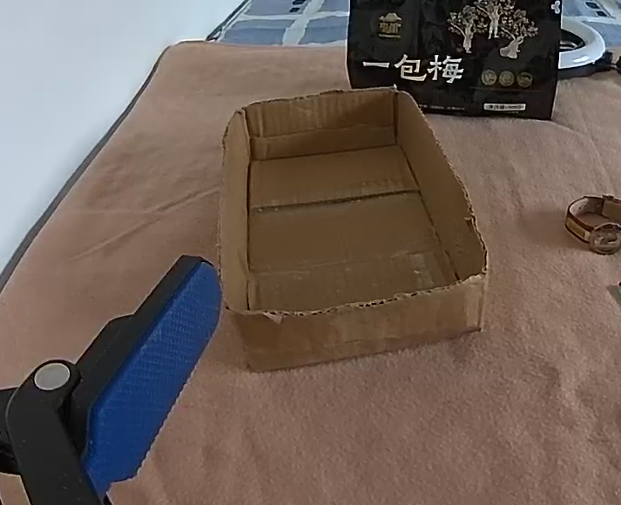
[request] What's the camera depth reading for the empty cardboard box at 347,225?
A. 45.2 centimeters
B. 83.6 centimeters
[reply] A
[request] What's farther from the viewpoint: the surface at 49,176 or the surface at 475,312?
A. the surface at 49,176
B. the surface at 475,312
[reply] A
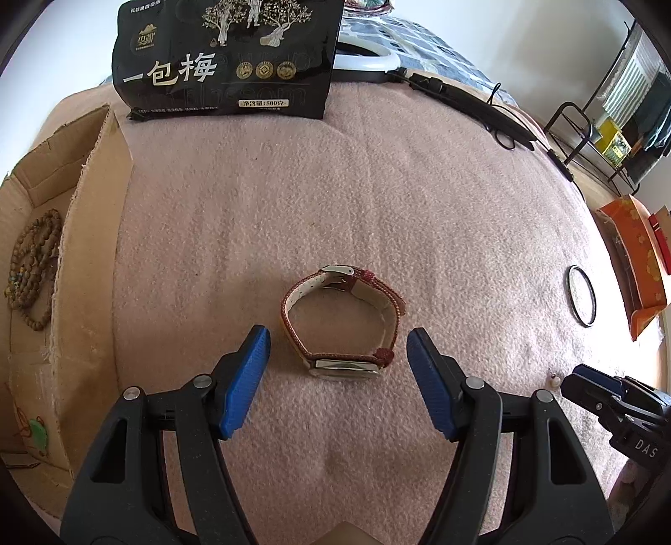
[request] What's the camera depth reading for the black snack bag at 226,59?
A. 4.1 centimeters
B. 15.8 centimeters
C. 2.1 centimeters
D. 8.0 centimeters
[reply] B
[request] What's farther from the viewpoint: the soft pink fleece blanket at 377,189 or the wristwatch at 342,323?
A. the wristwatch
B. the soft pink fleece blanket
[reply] B
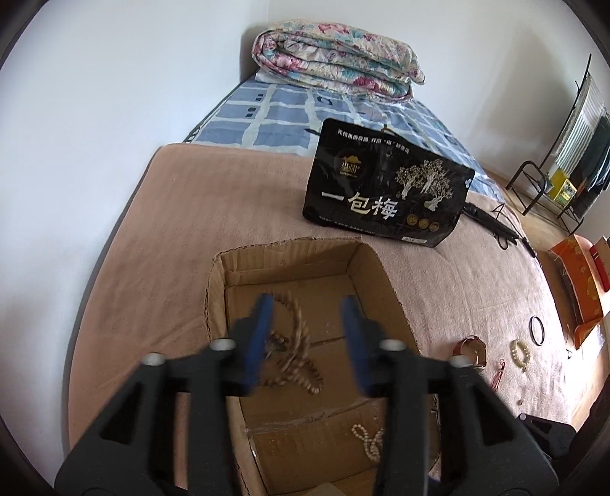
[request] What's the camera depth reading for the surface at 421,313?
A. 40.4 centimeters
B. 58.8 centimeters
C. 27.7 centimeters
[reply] C
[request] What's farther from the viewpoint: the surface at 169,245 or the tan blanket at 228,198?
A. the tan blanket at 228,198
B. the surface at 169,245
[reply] A
